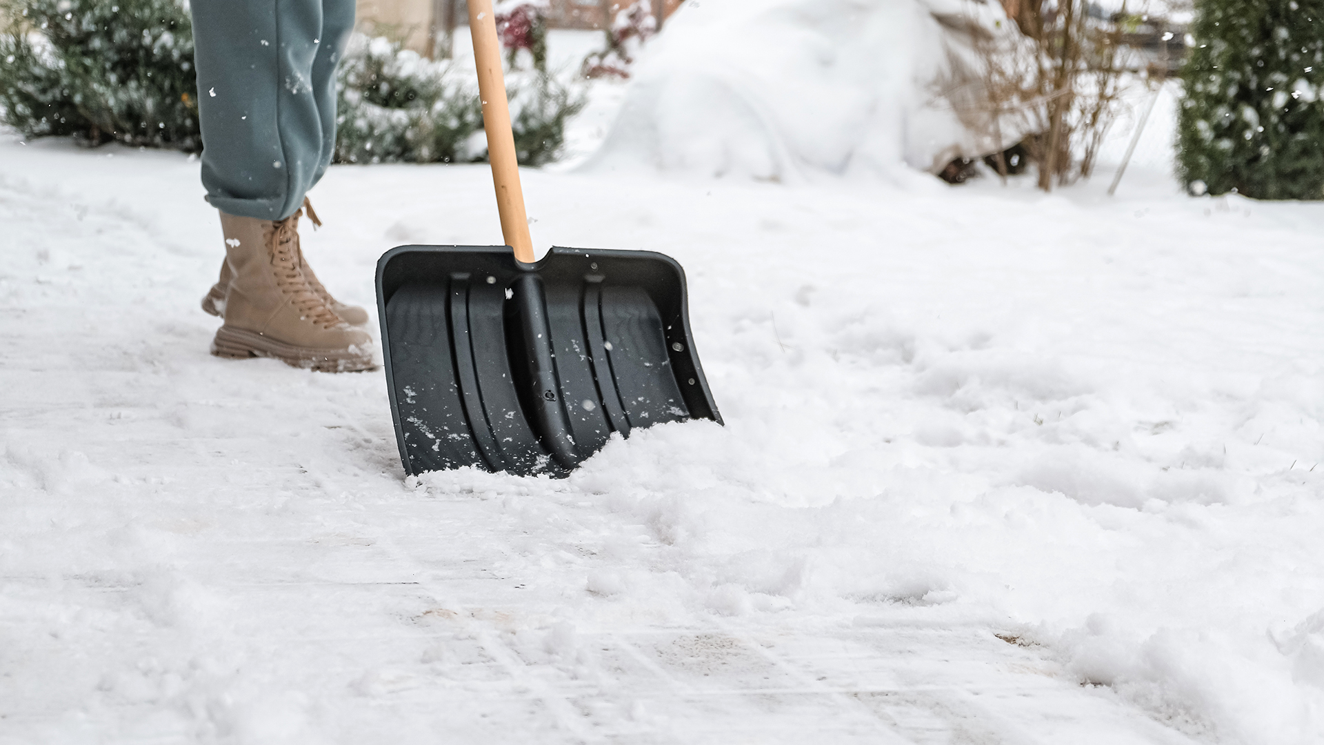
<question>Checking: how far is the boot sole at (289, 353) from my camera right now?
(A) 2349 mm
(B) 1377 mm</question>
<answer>A</answer>
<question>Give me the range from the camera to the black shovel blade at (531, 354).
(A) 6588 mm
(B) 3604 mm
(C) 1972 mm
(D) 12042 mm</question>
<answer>C</answer>
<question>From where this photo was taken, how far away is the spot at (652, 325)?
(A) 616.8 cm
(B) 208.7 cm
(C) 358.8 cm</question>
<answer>B</answer>
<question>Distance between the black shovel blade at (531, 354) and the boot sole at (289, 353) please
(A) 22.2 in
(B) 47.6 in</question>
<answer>A</answer>
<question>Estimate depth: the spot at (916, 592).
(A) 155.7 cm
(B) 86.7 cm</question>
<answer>A</answer>
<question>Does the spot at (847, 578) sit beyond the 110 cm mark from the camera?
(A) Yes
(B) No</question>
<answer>A</answer>
